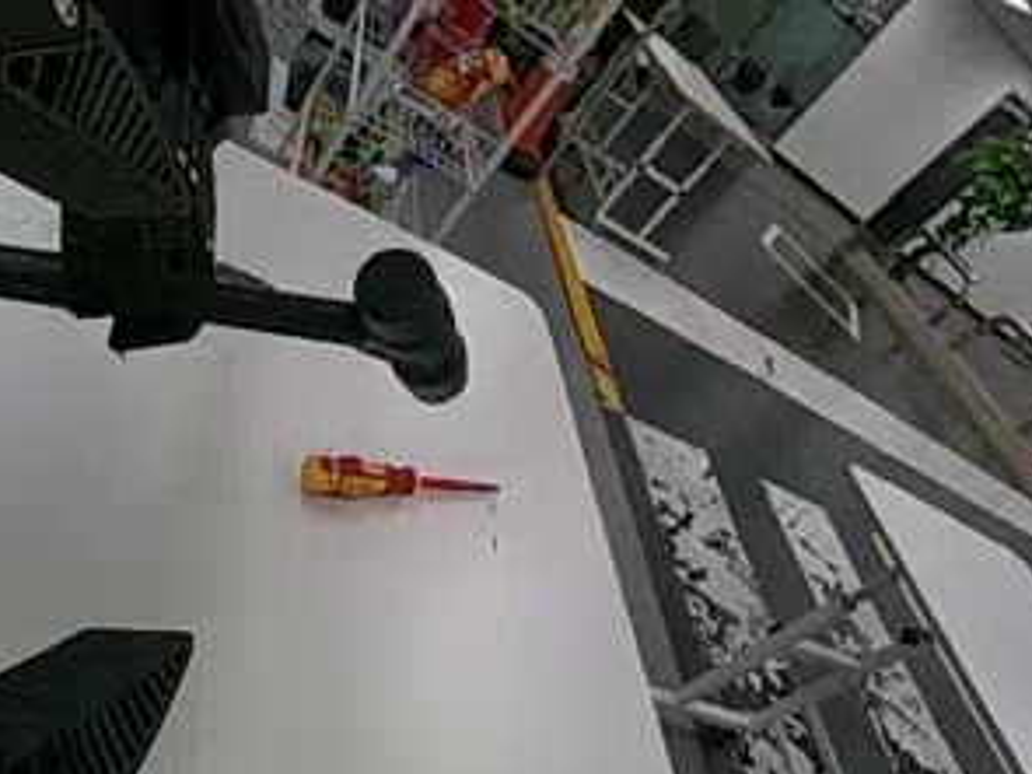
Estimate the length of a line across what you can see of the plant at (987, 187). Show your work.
True span ~ 81.2 cm
Edge pixels: (976, 147), (1000, 232)
Span in pixels = sqrt((1000 - 976)**2 + (232 - 147)**2) = 88 px
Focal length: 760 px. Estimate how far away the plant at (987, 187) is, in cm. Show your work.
Distance from the camera = focal length * true span / span in pixels = 760 * 81.2 / 88 = 701.3 cm
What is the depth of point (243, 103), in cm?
32.8
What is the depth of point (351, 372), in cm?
67.1
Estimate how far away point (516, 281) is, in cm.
287.8
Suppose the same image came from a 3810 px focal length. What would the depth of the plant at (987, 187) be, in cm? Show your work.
Distance from the camera = focal length * true span / span in pixels = 3810 * 81.2 / 88 = 3515.6 cm
